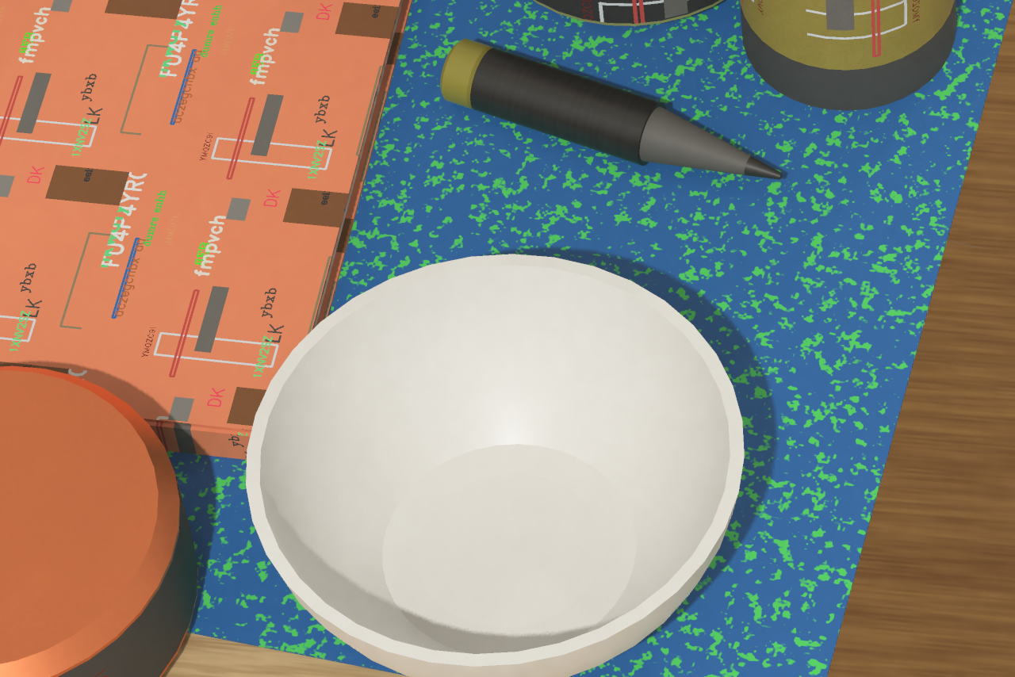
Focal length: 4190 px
Can you measure the marker located at column 585, row 112 to the bowl located at column 496, row 468, in cm? Leave out the unit. 9.6
How far off is the bowl located at column 496, row 468 from whoever took this picture, in cm? Leave out the unit. 93.1
How far is it from pixel column 475, row 338 over to pixel column 613, row 583, in cm? Leave out the unit. 6.4
Estimate the camera's range to the marker located at column 585, row 112. Report lengths in cm. Leave out the unit. 97.6
Along the viewing direction, how far away is pixel column 613, row 583, in cm? Leave out the unit. 91.0
Give the depth of pixel column 960, row 178 relative to the camera. Report lengths in cm. Leave out the unit. 97.3
What is the true 3D distance from pixel column 958, row 625 to pixel column 960, row 178, in cm? Leave out the unit. 70.8
